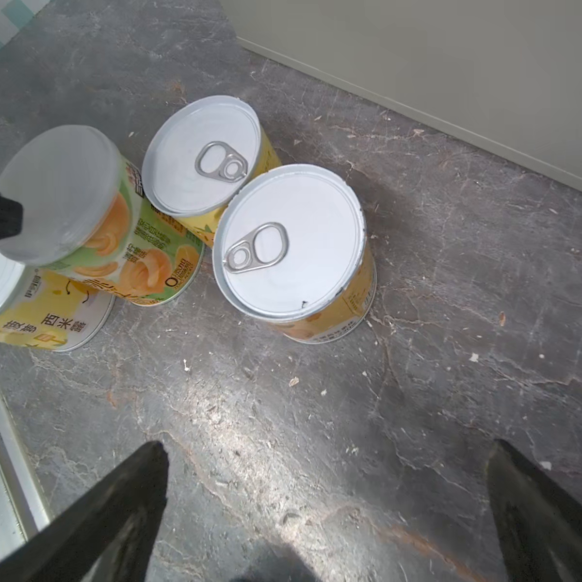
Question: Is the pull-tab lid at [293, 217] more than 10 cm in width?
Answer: No.

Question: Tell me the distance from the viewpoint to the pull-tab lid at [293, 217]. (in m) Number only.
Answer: 0.158

